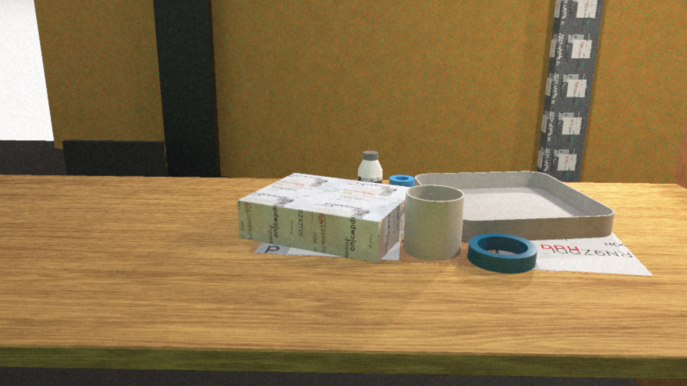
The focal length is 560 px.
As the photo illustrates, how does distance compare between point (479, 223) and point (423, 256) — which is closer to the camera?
point (423, 256)

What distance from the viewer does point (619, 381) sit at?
1.870m

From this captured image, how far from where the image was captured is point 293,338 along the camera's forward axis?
0.643 metres

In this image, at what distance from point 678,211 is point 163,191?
1059mm

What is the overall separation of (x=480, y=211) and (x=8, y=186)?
1.015 metres

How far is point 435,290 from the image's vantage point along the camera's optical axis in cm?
76.2

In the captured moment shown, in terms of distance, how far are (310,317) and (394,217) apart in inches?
10.55

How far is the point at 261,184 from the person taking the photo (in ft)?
4.128

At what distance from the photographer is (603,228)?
957mm

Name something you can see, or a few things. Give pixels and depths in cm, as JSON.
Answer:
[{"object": "mug", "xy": [433, 222], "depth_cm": 84.1}, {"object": "tray", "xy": [524, 203], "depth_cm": 113.4}, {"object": "box", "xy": [326, 216], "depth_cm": 86.2}]

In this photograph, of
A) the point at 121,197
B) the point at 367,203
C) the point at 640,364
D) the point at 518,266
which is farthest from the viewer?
the point at 121,197

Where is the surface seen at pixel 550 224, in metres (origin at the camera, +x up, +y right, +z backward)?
(-0.054, 0.349, -0.941)

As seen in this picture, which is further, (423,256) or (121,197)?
(121,197)

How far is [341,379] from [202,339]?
4.335 feet

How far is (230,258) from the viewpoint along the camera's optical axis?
861 millimetres

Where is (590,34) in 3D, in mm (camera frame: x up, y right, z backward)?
(714, 1112, -2512)

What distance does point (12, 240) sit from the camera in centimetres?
92.2

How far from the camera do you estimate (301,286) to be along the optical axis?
2.532 ft
